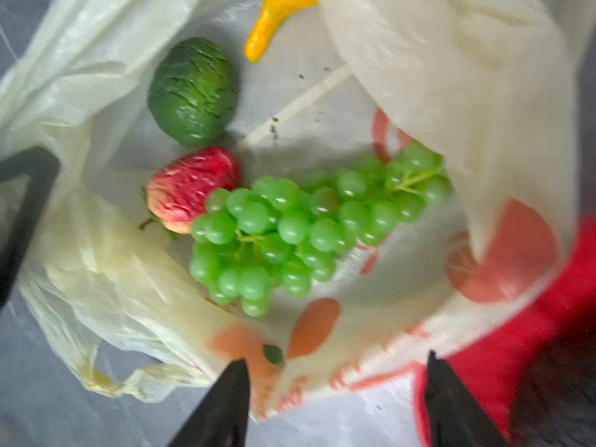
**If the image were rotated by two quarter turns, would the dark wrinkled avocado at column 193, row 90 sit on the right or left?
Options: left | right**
right

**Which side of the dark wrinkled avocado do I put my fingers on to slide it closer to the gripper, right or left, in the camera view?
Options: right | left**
left

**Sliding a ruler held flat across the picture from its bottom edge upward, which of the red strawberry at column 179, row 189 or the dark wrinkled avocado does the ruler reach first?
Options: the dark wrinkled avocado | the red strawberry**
the red strawberry

